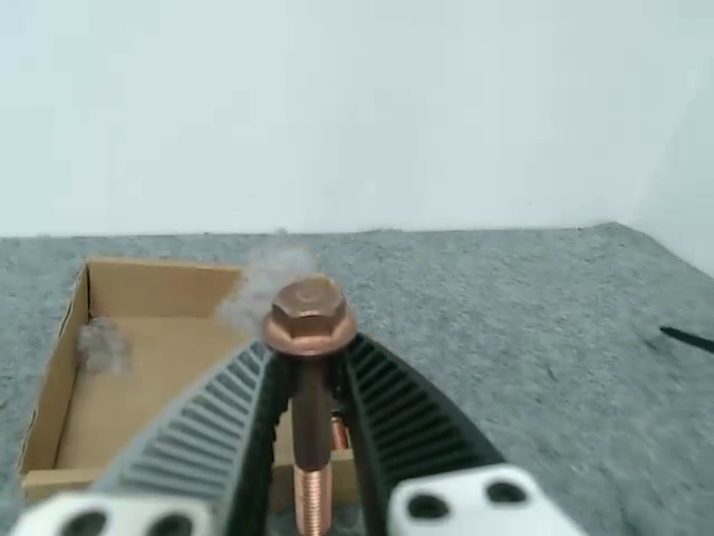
**Do you think the point at [550, 149] or the copper bolt @ [308, 317] is closer to the camera?**
copper bolt @ [308, 317]

**Check which of the point at [576, 517] and the point at [279, 338] is farther from the camera.**
point at [576, 517]

**Give me the depth of the point at [291, 162]. Measure in metres. Just the number.**
0.434

**How far back from the lens is the point at [205, 24], in metres? Just the number.**
0.350

**Estimate how far from the lens the point at [106, 126] is. Measure in metres. Just the number.**
0.361

**Could you estimate how far the point at [510, 39] is from the camera, in metres? Just the number.**
0.446

